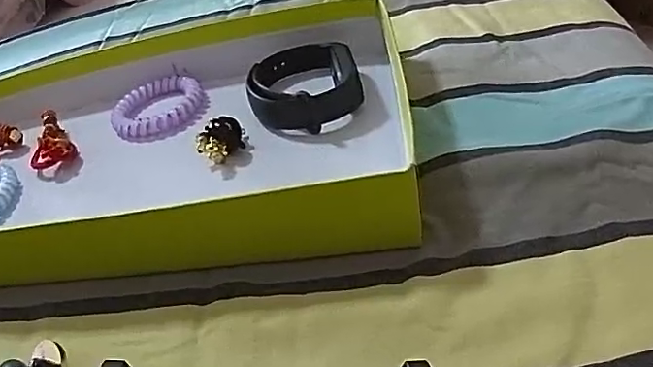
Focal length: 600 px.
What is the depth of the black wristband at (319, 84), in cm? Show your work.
Actual size ≈ 5.1 cm
Opposite edges: (252, 109), (358, 71)
Size in the image = √((358 − 252)² + (109 − 71)²) = 113 px
Depth = focal length × actual size ÷ size in the image = 600 × 5.1 ÷ 113 = 27.1 cm
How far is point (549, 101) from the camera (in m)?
0.242
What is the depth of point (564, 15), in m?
0.295
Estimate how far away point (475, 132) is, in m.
0.238
